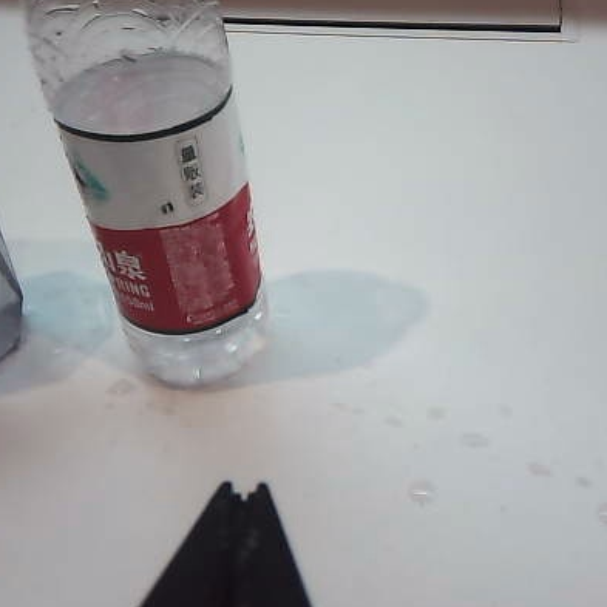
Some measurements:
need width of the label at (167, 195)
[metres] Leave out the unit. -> 0.058
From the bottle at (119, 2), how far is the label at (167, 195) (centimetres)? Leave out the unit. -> 6.3
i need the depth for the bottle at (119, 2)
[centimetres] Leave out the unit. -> 21.1
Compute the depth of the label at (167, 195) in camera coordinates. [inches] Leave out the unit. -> 9.4
